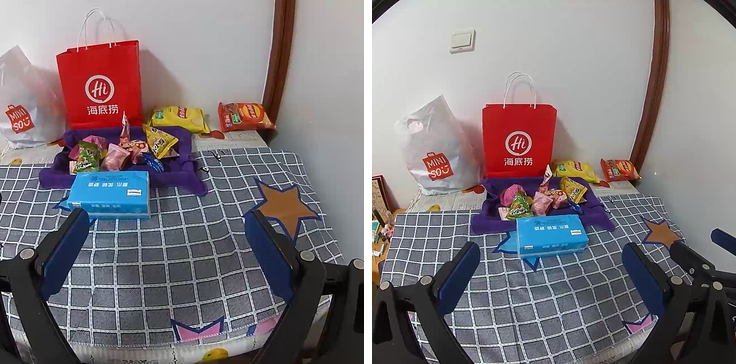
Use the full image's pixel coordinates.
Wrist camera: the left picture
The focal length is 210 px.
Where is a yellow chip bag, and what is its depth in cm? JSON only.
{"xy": [180, 118], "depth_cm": 63.6}
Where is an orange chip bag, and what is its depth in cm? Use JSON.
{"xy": [245, 117], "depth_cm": 65.8}
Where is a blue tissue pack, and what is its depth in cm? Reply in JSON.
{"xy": [111, 193], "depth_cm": 37.0}
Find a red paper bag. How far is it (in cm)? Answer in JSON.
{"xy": [100, 84], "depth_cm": 53.4}
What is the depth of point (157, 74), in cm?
64.5
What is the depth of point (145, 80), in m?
0.653
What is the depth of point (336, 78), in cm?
37.5
